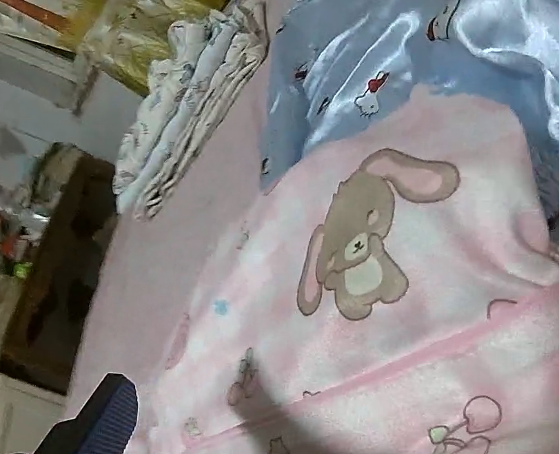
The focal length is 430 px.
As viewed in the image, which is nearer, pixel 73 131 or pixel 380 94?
pixel 380 94

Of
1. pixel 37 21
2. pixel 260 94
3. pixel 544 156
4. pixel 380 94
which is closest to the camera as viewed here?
pixel 544 156

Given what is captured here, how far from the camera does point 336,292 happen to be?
10.2 centimetres

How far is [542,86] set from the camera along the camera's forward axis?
0.358 ft

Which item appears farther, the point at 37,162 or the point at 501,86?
the point at 37,162

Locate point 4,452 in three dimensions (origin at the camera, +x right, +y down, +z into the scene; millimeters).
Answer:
(-864, 680, 970)

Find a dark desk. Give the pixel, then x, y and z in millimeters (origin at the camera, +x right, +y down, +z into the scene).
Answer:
[59, 268], at (-775, 133, 1345)

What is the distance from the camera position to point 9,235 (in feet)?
4.455

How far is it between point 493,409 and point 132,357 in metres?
0.421

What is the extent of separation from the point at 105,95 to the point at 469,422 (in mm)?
1616

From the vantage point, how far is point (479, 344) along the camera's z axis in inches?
2.84

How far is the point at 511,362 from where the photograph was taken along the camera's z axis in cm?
6.7

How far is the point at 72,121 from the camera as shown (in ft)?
4.969

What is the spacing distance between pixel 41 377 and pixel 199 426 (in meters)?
1.327

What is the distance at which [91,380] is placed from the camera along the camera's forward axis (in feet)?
1.927

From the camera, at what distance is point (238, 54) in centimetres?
49.2

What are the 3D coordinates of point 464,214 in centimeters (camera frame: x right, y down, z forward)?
(3.8, -0.3, 8.0)
